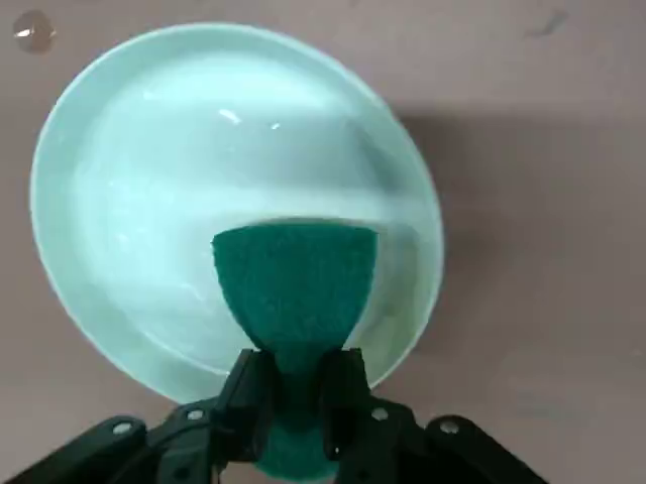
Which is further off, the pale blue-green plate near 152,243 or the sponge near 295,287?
Between the pale blue-green plate near 152,243 and the sponge near 295,287, the more distant from the lens is the pale blue-green plate.
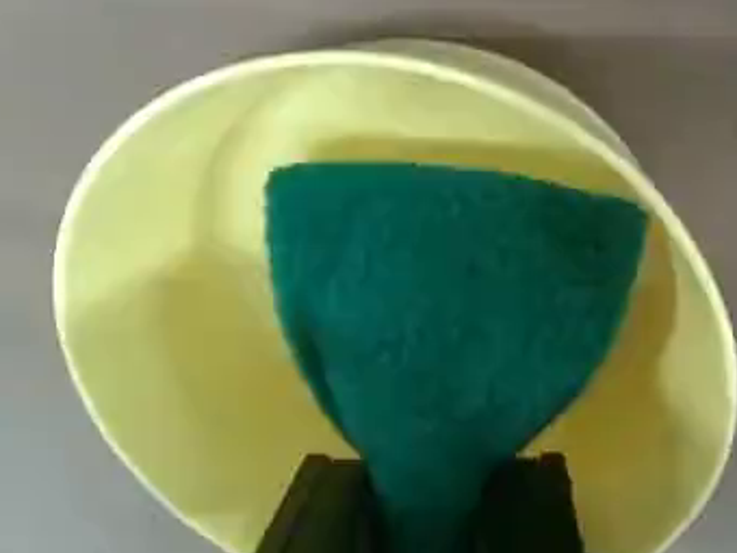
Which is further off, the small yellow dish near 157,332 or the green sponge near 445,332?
Between the small yellow dish near 157,332 and the green sponge near 445,332, the more distant from the lens is the small yellow dish.
